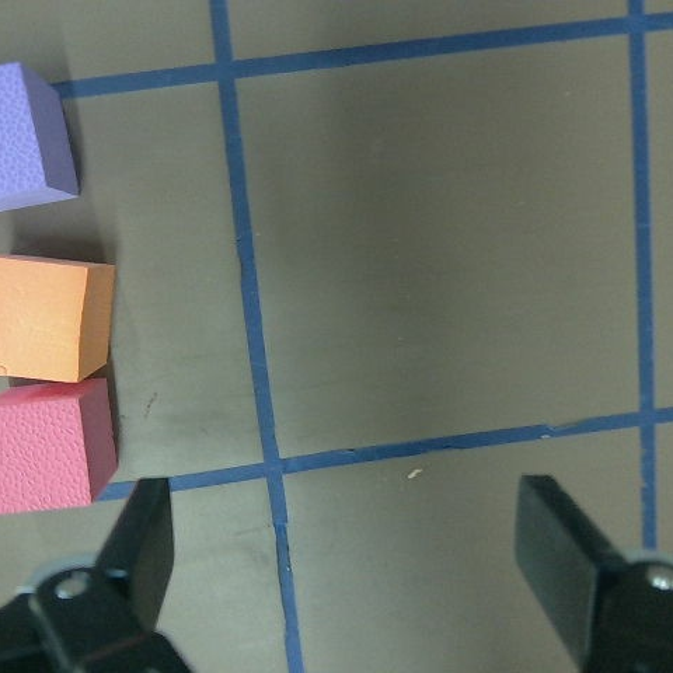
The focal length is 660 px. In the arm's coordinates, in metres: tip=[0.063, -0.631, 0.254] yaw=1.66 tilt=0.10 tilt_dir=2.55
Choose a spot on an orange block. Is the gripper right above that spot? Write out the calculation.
Orange block: at (38, 311)
Going straight down, the gripper lands at: (300, 347)
Offset right in the image ~ -0.136 m
Offset up in the image ~ 0.029 m
Image right, in the arm's axes = (cos(yaw), sin(yaw)) = (cos(1.66), sin(1.66)) = (-0.089, 0.996)
Image up, in the arm's axes = (-sin(yaw), cos(yaw)) = (-0.996, -0.089)
Move = offset right * image right + offset up * image up = -0.136 * (-0.089, 0.996) + 0.029 * (-0.996, -0.089) = (-0.017, -0.138) m
Target = tip + move = (0.063, -0.631) + (-0.017, -0.138) = (0.046, -0.769) m
Distance to move = sqrt((-0.017)**2 + (-0.138)**2) = 0.139 m
Lined up (within 0.02 m)? 0.139 >= 0.02, so no
